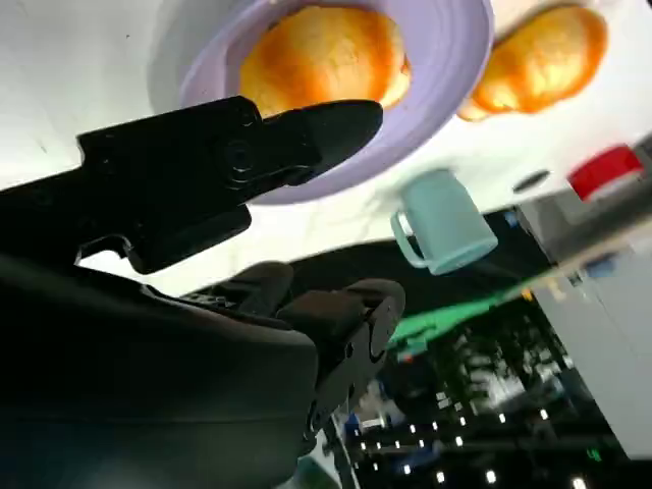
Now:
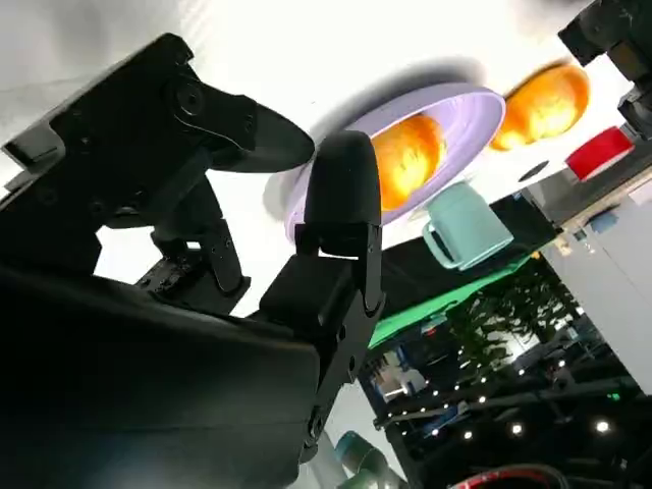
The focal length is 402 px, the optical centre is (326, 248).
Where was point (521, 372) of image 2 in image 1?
[501, 418]
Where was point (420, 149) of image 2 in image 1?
[363, 49]
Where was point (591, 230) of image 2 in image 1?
[587, 277]
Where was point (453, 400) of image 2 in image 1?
[429, 438]
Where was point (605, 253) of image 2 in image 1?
[600, 303]
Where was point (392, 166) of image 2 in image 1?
[317, 56]
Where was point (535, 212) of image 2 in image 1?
[531, 242]
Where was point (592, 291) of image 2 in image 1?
[582, 341]
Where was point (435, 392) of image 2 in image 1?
[411, 428]
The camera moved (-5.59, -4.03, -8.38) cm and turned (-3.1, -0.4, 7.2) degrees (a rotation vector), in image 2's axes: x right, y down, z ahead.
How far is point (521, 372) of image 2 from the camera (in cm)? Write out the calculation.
Same point in image 1: (501, 418)
Lens distortion: small
Without the rotation = (501, 418) rotated by (3.1, 0.4, -7.2) degrees = (519, 371)
Shift in x = 519 − 521 = -2 px, too small to triangulate
Depth ≈ 378.3 cm
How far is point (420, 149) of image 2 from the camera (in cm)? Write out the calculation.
Same point in image 1: (363, 49)
Lens distortion: small
Without the rotation = (363, 49) rotated by (3.1, 0.4, -7.2) degrees = (340, 18)
Shift in y = 18 − 149 = -131 px
Pixels from centre = 18 − 248 = -230 px
Depth = (focal length × move down − pixels from centre × move ahead) ÷ shift = (402 × (-4.03) − (-230) × (-8.38)) ÷ (-131) = (-1620.06 − 1927.4) ÷ (-131) = -3547.46 ÷ (-131) = 27.1 cm
